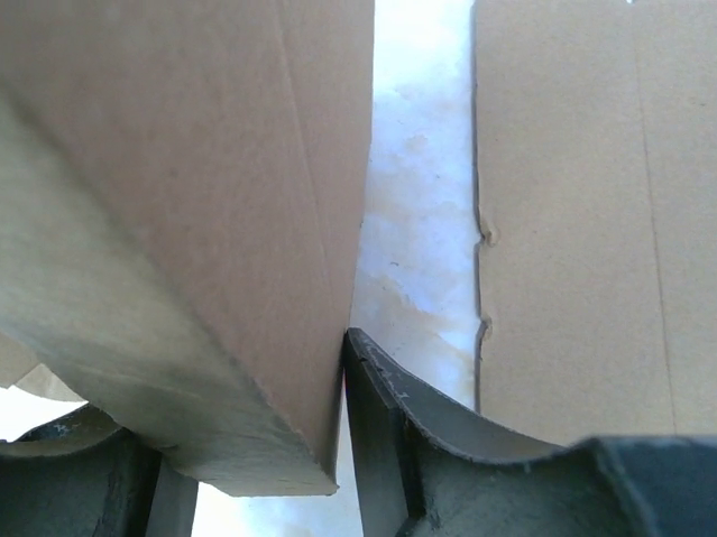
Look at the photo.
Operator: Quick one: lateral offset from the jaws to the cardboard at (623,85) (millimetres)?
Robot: right: 132 mm
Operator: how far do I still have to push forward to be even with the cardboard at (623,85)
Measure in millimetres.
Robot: 93 mm
